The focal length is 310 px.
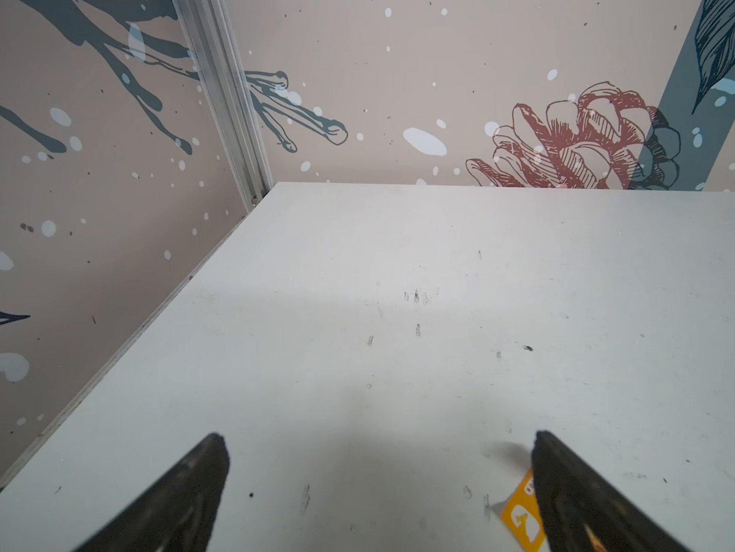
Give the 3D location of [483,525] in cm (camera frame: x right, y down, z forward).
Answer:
(6.0, 12.0, 16.0)

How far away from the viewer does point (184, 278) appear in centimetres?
40.4

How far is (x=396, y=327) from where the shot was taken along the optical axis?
0.847ft

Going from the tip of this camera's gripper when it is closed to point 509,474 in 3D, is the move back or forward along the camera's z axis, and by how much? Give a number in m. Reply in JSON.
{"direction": "forward", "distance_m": 0.078}

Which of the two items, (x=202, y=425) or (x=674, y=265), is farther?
(x=674, y=265)

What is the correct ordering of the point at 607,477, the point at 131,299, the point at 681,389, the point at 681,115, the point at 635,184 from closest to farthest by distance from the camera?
the point at 607,477
the point at 681,389
the point at 131,299
the point at 681,115
the point at 635,184

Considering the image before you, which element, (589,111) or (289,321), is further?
(589,111)

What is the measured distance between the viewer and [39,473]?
0.653 ft

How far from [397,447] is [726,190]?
54.0 cm

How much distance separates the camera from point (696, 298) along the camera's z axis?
0.253 meters

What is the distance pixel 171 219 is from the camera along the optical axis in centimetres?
38.0

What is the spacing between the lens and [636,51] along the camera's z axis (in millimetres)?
336

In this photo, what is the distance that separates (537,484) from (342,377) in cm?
15.3

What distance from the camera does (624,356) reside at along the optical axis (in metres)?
0.221

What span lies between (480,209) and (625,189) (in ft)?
0.735

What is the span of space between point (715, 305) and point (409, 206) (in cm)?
29.8

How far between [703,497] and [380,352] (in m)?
0.193

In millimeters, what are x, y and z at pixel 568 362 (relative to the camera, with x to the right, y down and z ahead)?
(146, 58, 221)

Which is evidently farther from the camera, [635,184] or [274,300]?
[635,184]

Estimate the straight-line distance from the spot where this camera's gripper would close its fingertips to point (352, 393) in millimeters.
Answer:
127

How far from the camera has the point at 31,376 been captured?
0.260 m

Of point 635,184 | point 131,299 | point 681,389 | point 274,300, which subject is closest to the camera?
point 681,389

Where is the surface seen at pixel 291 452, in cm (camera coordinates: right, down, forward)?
(-4.6, 10.2, 19.4)

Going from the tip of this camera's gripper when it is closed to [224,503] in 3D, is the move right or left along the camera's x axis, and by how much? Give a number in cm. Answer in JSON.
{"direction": "left", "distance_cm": 8.3}

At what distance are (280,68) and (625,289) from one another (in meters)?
0.465

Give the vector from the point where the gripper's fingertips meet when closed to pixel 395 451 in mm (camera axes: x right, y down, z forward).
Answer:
(14, 50, 93)

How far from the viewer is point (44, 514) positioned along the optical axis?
18.3cm
